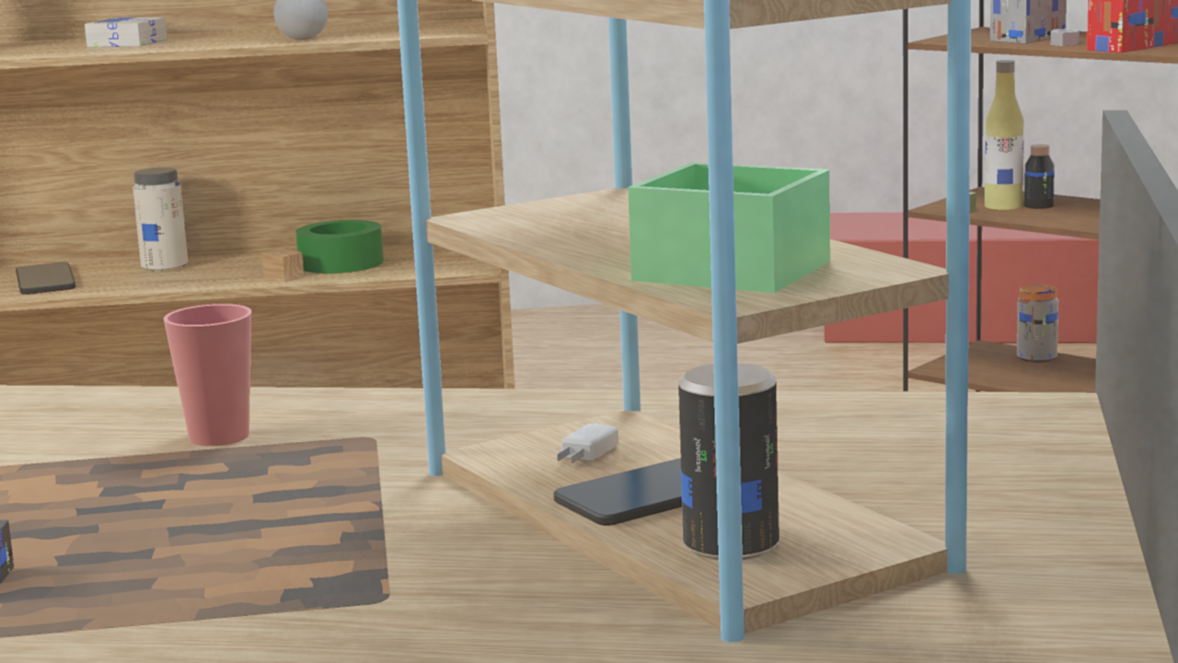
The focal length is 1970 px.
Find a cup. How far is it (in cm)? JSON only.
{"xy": [213, 370], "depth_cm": 164.7}
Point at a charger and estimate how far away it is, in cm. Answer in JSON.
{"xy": [588, 443], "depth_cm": 153.1}
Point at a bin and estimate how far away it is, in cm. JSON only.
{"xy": [763, 226], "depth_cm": 124.1}
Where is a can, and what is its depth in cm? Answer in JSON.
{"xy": [752, 460], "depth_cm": 130.5}
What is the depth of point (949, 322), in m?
1.29
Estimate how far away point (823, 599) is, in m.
1.28
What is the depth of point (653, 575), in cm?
131.5
